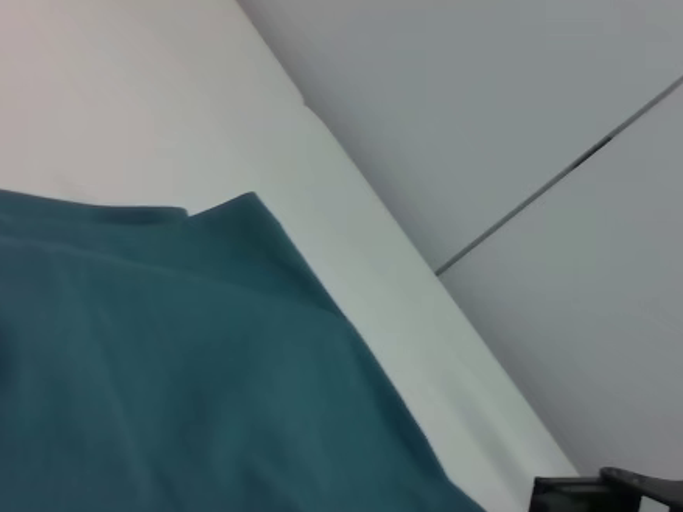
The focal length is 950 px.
I want to know how far the spot at column 675, row 284 is from the camera.
(1) 828 millimeters
(2) 1689 millimeters
Answer: 1
So how far away from us is the spot at column 288, row 503 in this picture?
(1) 355 millimeters
(2) 513 millimeters
Answer: 1
Find the real distance, not the image one, between the spot at column 319, row 489 and the spot at column 675, row 284.
(1) 543 millimeters
(2) 883 millimeters
(3) 334 millimeters
(4) 205 millimeters
Answer: 1
Do you think the spot at column 621, row 58 or the spot at column 319, row 489 is closer to the camera?
(1) the spot at column 319, row 489
(2) the spot at column 621, row 58
Answer: 1
Check whether the distance from the camera to the spot at column 234, row 7 is below 2000 millimeters.
(1) Yes
(2) No
Answer: 1
How far is the spot at column 190, row 224 from where the picture was taken?
(1) 474 millimeters
(2) 851 millimeters
Answer: 1
